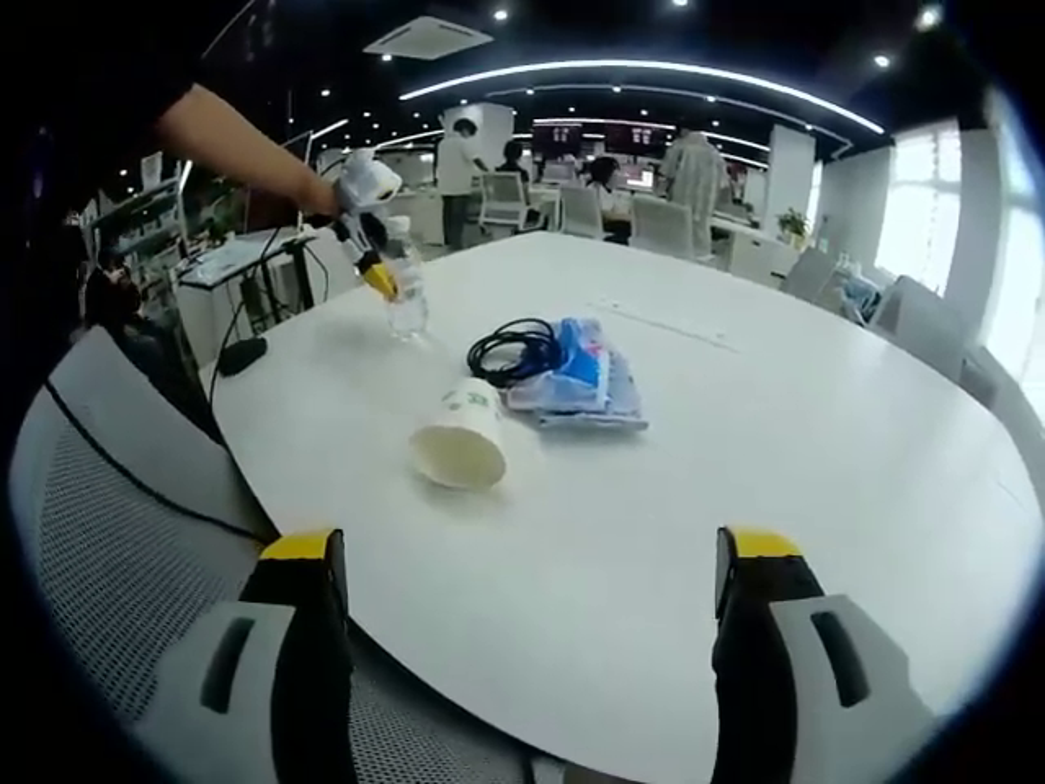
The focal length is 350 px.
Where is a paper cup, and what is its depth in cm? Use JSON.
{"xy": [459, 453], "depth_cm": 25.6}
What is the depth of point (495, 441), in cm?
25.3
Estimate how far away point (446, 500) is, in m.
0.26
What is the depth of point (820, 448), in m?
0.30
